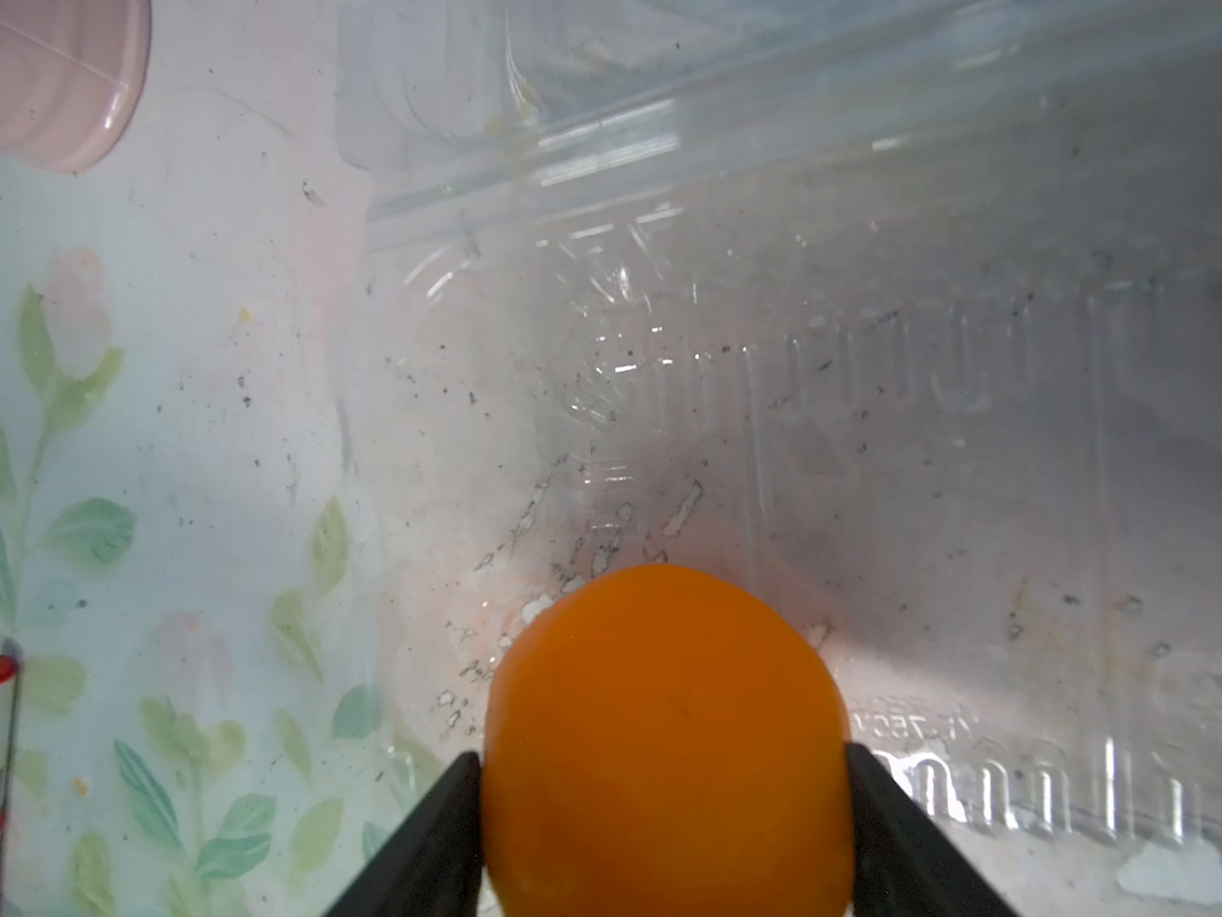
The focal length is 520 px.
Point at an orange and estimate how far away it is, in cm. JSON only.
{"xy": [665, 794], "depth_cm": 7.7}
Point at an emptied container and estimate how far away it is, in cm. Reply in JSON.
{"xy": [879, 310], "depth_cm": 12.0}
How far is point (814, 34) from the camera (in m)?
0.12
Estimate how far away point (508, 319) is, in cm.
14.6
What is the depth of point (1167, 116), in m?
0.10
